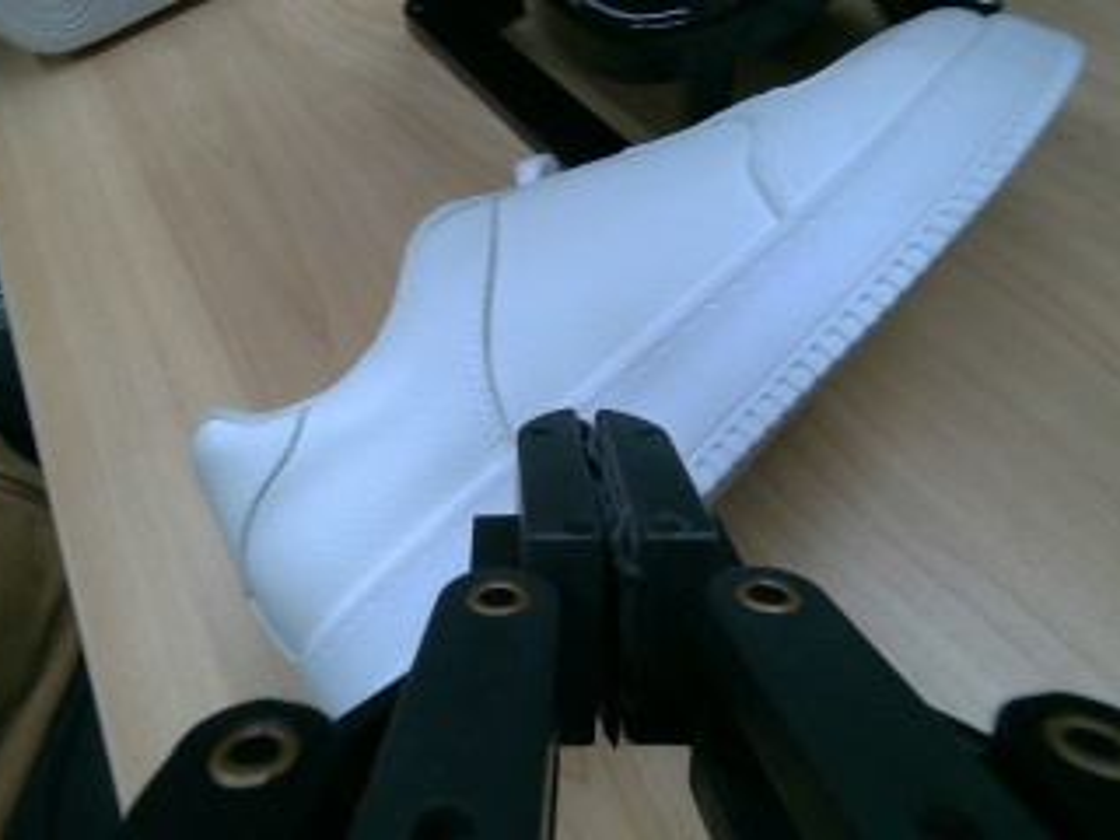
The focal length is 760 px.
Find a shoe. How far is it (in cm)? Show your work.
Pixel: (659, 288)
Edge pixels: (232, 555), (1081, 51)
Size in the image = sqrt((1081 - 232)**2 + (555 - 51)**2) = 987 px
Real size ~ 23.1 cm
Distance from the camera = focal length * real size / size in the image = 760 * 23.1 / 987 = 17.8 cm
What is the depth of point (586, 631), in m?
0.080
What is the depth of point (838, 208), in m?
0.167
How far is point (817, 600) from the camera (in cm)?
6.8
